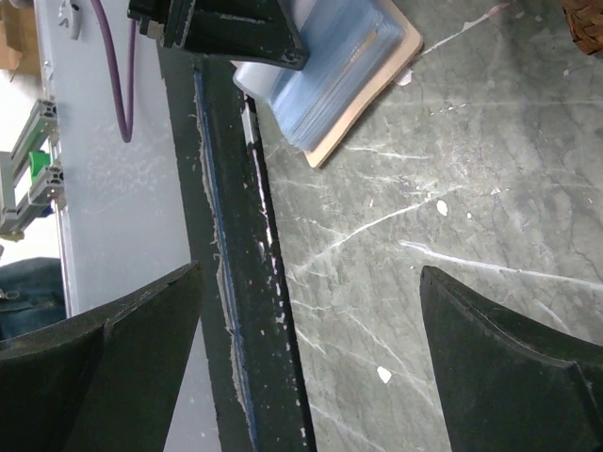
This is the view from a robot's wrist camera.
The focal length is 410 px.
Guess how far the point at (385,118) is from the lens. 23.7 cm
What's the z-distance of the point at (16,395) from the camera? 6.3 cm
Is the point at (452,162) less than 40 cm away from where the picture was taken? yes
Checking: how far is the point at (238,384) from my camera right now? 34.3 cm
